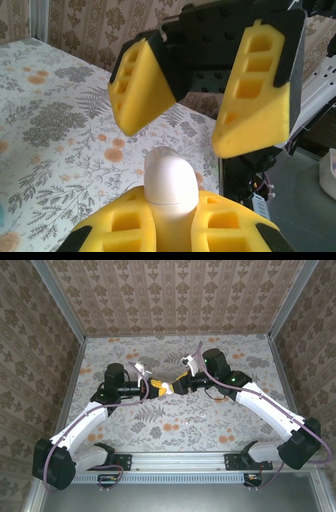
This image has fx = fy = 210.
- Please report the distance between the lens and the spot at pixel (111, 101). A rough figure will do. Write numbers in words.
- Fourteen centimetres
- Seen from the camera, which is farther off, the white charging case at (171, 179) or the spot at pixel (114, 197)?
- The spot at pixel (114, 197)
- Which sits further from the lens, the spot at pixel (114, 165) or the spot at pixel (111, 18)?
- The spot at pixel (111, 18)
